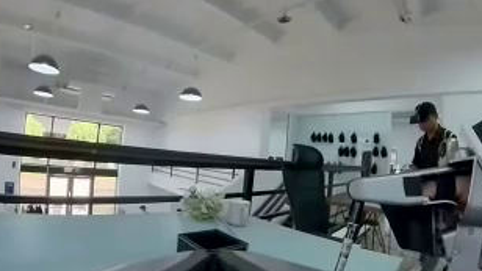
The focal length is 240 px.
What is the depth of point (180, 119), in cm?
736.0
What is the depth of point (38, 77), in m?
5.990
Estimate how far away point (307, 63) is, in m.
5.245
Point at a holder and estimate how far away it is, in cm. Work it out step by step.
Pixel: (212, 240)
Edges: (177, 240), (241, 240)
Span in pixels = 241 - 177 = 64 px
Physical span ≈ 12.0 cm
Distance = focal length × physical span / span in pixels = 240 × 12.0 / 64 = 45.0 cm
